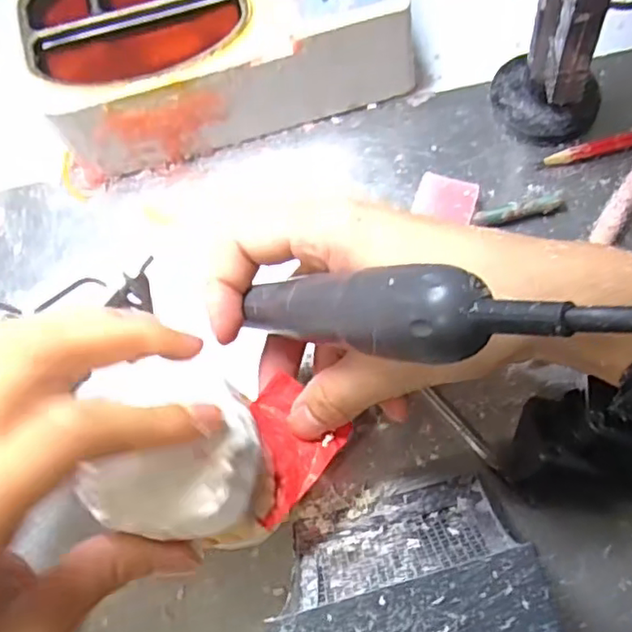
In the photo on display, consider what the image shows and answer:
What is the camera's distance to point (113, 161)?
354mm

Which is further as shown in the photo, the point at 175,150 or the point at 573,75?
the point at 175,150

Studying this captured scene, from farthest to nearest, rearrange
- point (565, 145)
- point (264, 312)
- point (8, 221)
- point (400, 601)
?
point (8, 221), point (565, 145), point (264, 312), point (400, 601)

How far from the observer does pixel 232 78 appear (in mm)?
323

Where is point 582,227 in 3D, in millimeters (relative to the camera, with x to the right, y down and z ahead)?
(139, -46, 310)

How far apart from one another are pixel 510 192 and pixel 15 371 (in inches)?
9.52

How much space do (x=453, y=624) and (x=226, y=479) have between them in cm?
8.6

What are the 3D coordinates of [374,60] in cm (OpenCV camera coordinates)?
(3.3, -13.1, 33.2)

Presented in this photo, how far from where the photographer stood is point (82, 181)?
0.365 meters

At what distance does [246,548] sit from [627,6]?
1.250 ft

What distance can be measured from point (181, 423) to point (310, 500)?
0.100 m

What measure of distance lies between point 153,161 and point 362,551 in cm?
23.4

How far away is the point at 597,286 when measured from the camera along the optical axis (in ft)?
0.604

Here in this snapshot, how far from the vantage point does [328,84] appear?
33.9cm

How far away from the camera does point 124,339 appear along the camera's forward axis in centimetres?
21.4

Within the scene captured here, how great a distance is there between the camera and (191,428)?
19.7cm

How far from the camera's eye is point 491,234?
204mm

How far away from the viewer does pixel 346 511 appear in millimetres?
268

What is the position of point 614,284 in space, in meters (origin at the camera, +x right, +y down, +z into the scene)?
(0.094, -0.010, 0.184)

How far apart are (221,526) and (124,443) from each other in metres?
0.048

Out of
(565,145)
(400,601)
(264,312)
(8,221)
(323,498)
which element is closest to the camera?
(400,601)

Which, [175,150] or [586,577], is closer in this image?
[586,577]
